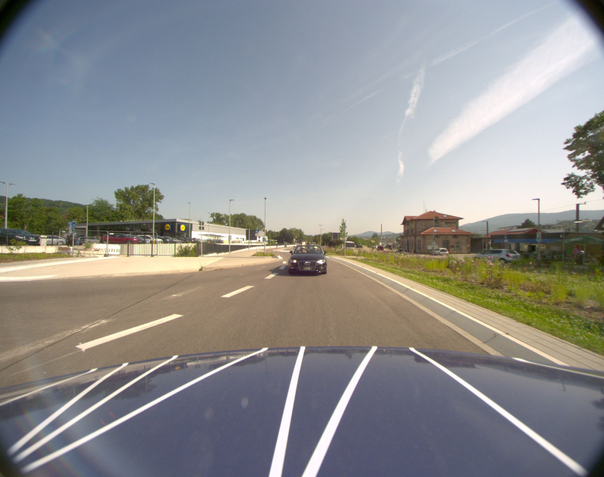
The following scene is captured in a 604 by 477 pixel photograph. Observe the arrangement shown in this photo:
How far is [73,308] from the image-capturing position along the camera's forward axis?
542 centimetres

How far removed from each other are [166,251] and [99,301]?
1106 inches

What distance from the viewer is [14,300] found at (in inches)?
234

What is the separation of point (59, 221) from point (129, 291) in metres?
97.4

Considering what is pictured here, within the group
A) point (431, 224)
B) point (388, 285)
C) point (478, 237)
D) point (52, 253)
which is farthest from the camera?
point (431, 224)

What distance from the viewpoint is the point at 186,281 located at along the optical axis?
9.08 metres

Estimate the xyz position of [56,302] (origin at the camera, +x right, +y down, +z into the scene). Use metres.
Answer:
(-6.78, 1.70, 5.84)

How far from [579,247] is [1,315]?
45.6m

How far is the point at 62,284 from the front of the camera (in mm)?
7985

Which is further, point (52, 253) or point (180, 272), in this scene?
point (52, 253)

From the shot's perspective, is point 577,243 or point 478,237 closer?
point 577,243

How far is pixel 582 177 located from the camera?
24.2 m

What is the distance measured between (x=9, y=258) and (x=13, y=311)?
13.8 meters

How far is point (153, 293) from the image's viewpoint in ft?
22.9

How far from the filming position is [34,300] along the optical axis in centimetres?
598

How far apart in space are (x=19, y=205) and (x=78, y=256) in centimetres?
8595

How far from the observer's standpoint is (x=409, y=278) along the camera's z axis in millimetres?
8653

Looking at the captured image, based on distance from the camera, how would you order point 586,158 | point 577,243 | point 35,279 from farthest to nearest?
point 586,158
point 577,243
point 35,279

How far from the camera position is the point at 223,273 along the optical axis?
37.3 ft

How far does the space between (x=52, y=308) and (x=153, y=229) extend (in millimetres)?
26502

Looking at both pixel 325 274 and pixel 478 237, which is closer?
pixel 325 274

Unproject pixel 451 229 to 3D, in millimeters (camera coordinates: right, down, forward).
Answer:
(33458, -2504, 47745)

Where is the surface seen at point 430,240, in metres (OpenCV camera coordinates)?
(28.28, -0.12, 47.33)
